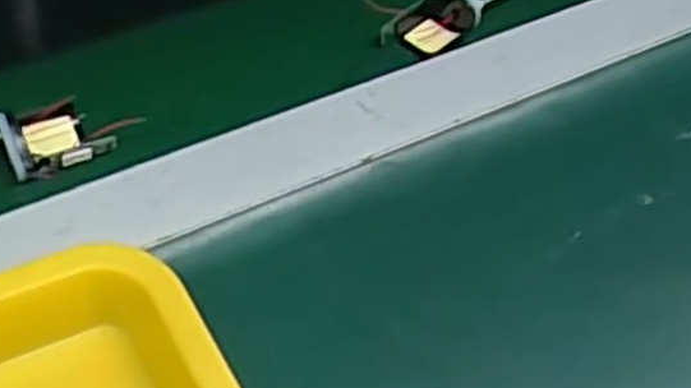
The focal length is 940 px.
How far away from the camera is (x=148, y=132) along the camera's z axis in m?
0.478

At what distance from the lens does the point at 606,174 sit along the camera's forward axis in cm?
50.0

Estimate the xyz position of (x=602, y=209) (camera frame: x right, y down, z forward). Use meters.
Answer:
(0.129, 0.008, 0.484)

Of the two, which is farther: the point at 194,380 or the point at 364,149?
the point at 364,149

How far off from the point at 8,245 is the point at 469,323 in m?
0.215

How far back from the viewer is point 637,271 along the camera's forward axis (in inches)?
18.03

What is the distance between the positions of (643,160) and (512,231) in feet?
0.290

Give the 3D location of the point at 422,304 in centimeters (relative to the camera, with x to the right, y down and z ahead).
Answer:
(3.5, 5.1, 43.6)

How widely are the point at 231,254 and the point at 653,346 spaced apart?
0.196 metres

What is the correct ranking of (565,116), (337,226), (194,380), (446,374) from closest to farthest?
(194,380), (446,374), (337,226), (565,116)

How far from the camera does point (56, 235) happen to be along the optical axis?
431mm

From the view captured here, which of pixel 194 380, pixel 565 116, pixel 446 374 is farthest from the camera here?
pixel 565 116

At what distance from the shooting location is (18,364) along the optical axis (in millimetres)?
378

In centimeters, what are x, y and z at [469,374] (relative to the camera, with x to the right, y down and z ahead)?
(5.4, 7.9, 41.4)

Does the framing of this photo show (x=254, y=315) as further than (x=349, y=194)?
No

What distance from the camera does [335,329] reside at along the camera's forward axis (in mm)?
420

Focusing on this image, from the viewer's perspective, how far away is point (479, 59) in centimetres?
54.1

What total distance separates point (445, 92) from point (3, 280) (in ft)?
0.839

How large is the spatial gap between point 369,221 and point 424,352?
7.5 centimetres

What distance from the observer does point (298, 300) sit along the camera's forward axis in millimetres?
425

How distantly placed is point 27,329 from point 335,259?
0.471ft

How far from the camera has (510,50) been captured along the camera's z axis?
1.795ft

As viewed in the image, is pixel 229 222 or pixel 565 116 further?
pixel 565 116
